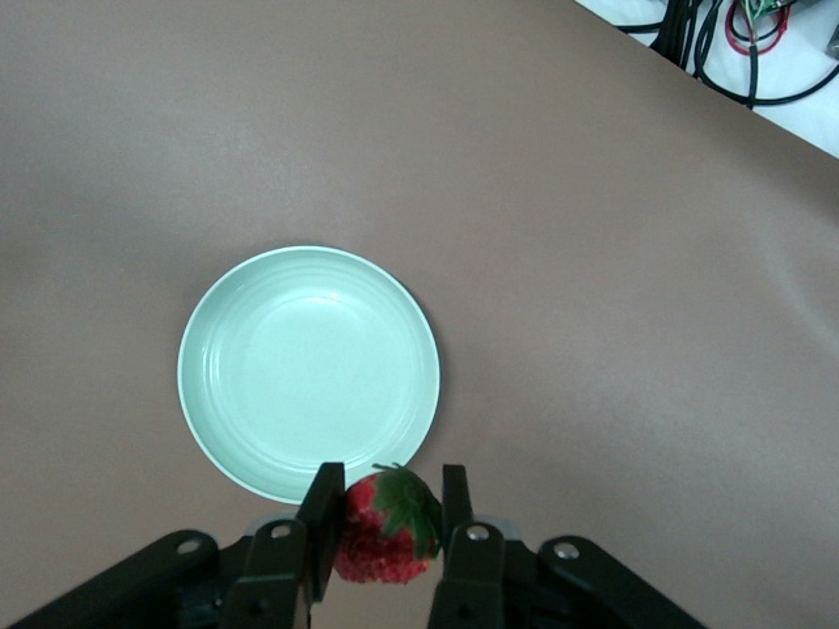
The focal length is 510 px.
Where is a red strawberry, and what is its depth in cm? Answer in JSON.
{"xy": [376, 531], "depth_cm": 13.4}
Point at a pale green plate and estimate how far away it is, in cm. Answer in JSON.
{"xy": [308, 367], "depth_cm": 40.3}
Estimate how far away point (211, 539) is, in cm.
11.3
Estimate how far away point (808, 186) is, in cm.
40.5
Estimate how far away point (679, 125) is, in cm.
40.0
